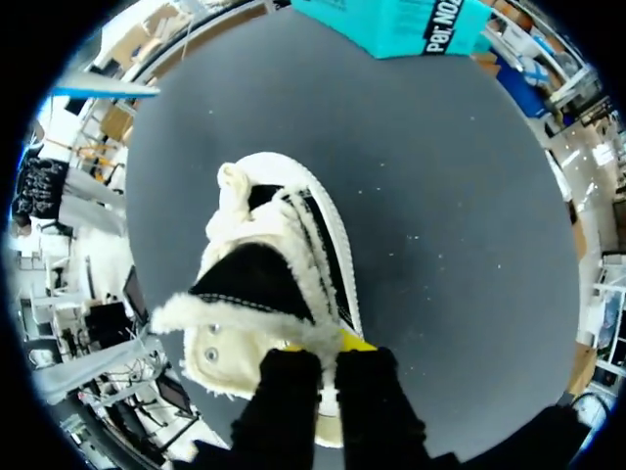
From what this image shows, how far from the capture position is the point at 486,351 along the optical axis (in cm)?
16.6

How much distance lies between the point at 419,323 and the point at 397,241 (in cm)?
8.3

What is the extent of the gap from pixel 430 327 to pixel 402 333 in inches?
1.20

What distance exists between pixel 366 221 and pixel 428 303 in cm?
10.0

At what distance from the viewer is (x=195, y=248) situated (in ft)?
0.666

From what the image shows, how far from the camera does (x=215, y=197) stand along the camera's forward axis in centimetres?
20.2

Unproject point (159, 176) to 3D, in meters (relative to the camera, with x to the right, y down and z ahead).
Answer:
(-0.249, -0.110, 0.216)

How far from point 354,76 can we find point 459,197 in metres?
0.197

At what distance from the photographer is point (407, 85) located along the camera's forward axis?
18.5 cm

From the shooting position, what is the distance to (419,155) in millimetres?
182

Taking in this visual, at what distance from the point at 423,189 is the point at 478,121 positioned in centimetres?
15.4

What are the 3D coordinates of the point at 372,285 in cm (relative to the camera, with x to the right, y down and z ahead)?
(4.2, 3.2, 18.3)

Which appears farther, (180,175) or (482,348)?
(180,175)

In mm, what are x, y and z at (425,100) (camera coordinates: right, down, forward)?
(124, -187, 183)

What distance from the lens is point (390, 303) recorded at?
7.10 inches

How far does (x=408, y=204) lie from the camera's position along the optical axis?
0.182 m

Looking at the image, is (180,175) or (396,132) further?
(180,175)

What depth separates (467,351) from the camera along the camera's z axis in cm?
16.9

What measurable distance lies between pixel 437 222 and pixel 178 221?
11.64 inches

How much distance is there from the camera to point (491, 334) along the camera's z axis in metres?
0.166

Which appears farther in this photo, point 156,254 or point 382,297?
point 156,254
